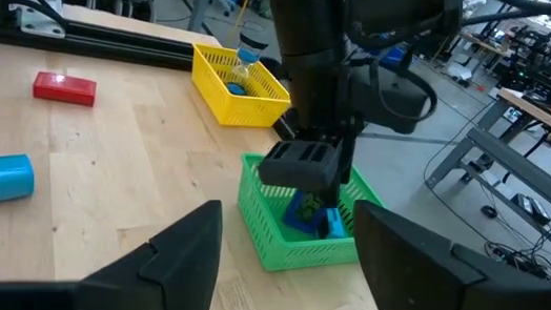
Q: How far am I from the green tray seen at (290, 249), measured at the fingertips, in cm?
A: 18.9
